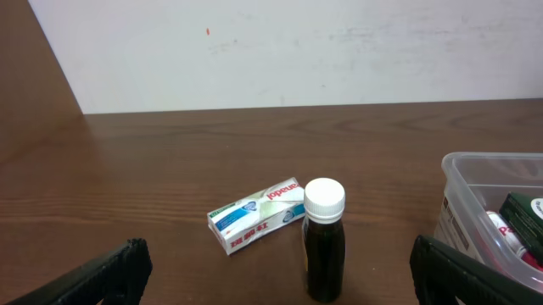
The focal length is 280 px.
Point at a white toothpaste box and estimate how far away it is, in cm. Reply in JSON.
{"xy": [246, 219], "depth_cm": 28.8}
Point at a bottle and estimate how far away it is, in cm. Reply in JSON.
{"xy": [323, 235], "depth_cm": 20.0}
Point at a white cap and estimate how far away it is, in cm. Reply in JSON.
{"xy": [325, 191], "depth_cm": 19.7}
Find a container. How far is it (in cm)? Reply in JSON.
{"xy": [485, 174], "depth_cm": 24.8}
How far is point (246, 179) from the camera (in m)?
0.405
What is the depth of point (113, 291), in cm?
7.7
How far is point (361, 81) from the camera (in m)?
0.576
